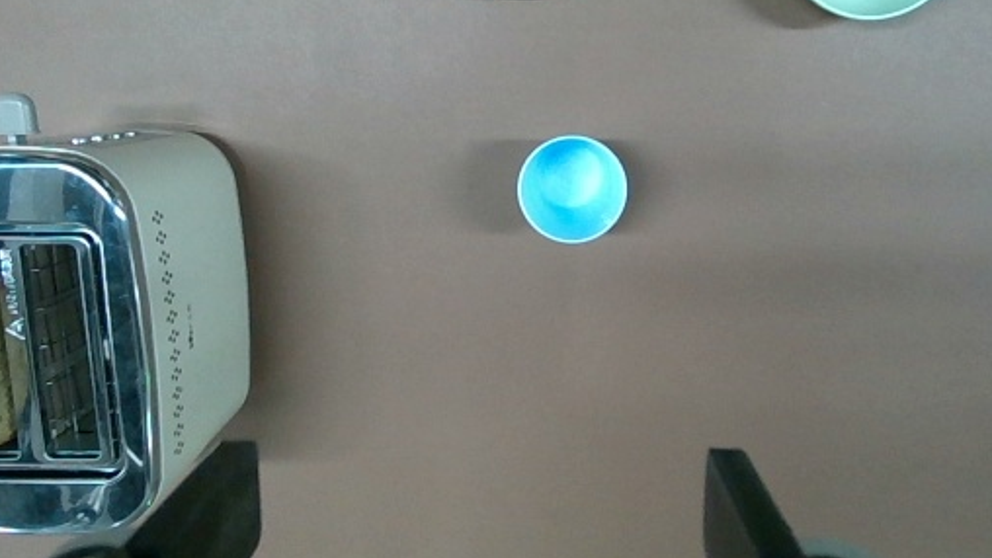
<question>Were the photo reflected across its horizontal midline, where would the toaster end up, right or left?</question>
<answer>Left</answer>
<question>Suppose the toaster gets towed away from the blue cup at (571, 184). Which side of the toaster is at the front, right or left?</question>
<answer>Left</answer>
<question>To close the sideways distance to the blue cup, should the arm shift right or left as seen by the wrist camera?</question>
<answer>Right</answer>
